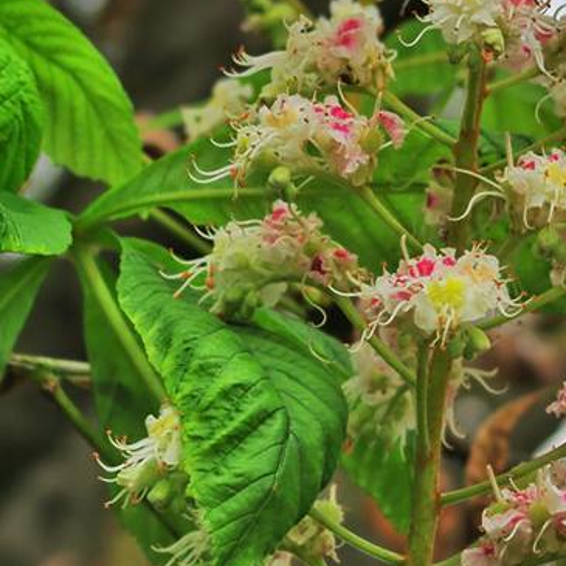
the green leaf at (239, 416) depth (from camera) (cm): 61
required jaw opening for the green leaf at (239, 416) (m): 0.04
